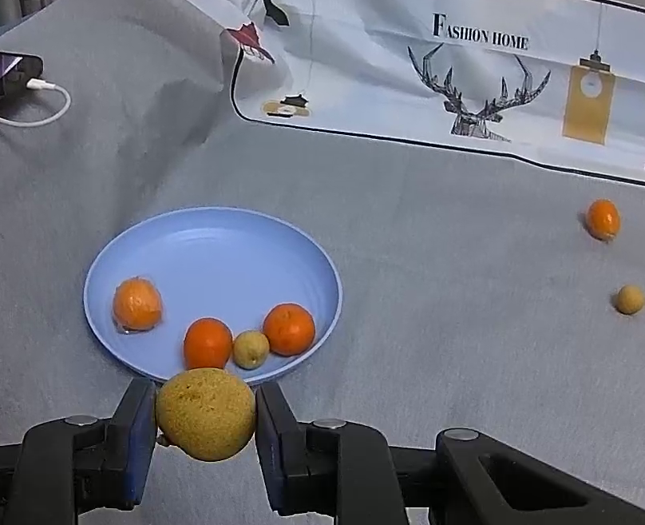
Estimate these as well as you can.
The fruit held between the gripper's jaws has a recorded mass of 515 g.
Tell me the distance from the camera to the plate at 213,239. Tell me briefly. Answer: Roughly 20.4 inches.
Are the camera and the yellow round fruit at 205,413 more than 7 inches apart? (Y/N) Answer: N.
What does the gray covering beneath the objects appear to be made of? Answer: It appears to be fabric.
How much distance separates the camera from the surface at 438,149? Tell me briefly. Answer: I'd estimate 27.0 inches.
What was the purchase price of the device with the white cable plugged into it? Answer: The purchase price of the device cannot be determined from the photo.
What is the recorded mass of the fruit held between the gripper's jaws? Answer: The recorded mass of the held fruit is 515 g.
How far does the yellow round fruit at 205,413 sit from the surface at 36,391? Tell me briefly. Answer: That's roughly 11.9 inches.
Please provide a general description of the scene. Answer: A gripper holds a round, brownish-yellow fruit in front of a blue plate that contains three orange fruits and a small yellowish one. The plate rests on a gray cloth with a printed white section showing a deer head and the words "Fashion Home". Two more small round fruits lie to the right, and a dark device with a white cable is at the upper left.
